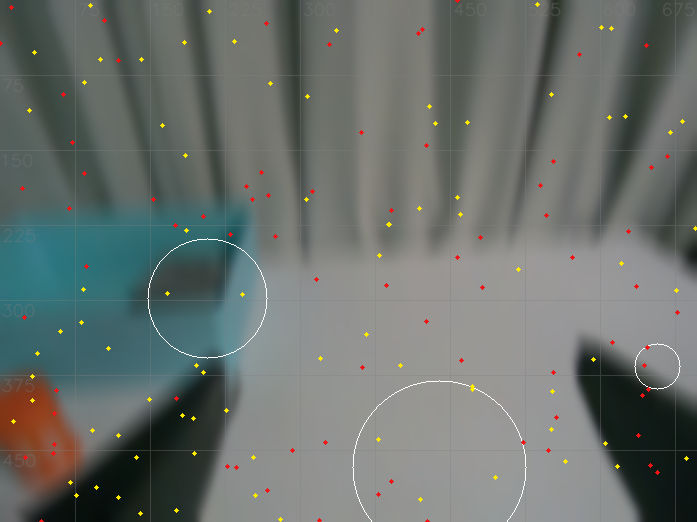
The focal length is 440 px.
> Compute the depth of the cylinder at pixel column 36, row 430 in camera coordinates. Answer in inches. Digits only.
13.4
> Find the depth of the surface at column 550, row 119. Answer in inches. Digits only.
22.8
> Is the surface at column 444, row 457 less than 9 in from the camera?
No.
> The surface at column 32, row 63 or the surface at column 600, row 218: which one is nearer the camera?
surface at column 32, row 63
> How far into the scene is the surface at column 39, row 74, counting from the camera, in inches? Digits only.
20.9
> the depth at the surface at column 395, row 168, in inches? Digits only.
24.8
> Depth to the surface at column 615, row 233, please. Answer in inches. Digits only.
28.3
